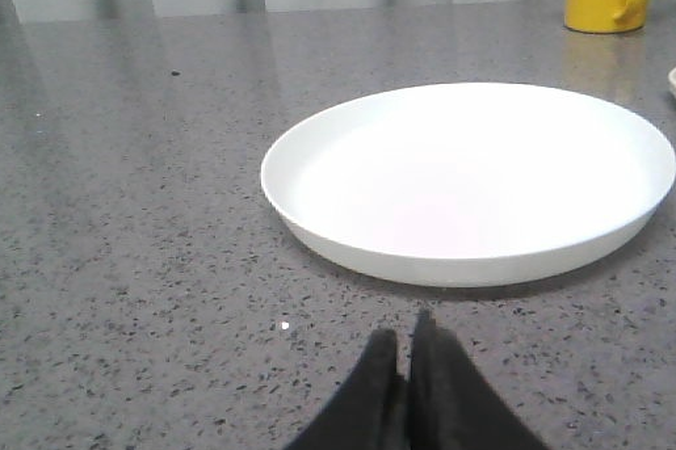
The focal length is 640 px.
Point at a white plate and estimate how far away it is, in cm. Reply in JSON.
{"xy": [471, 184], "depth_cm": 30.8}
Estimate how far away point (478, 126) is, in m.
0.364
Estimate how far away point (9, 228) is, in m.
0.298
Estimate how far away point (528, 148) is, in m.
0.339
